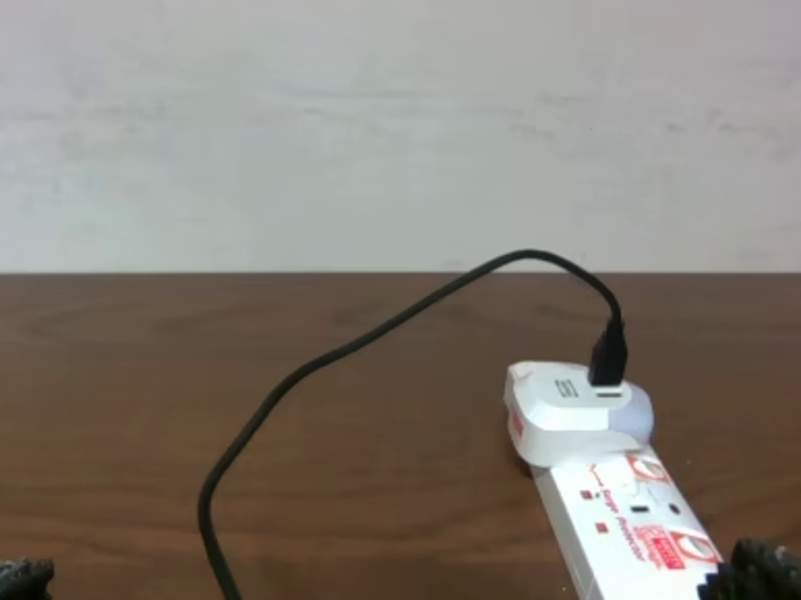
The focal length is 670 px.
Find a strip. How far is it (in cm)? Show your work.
Pixel: (642, 549)
Edges: (572, 576), (698, 524)
Size in pixels = sqrt((698 - 572)^2 + (576 - 524)^2) = 136 px
Actual size ≈ 6.6 cm
Depth = focal length * actual size / size in pixels = 670 * 6.6 / 136 = 32.5 cm
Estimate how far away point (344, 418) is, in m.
0.422
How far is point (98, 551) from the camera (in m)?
0.325
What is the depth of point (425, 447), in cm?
39.8
